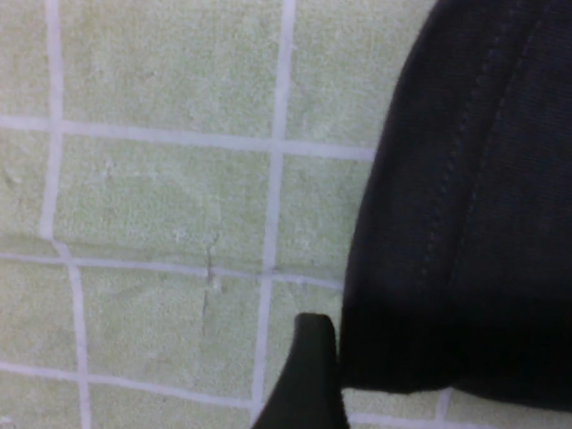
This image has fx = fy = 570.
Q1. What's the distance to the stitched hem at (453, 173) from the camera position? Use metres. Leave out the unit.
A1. 0.118

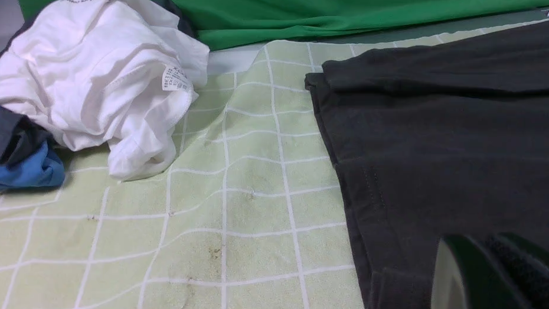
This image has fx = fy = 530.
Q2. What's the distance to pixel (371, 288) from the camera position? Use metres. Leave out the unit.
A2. 0.305

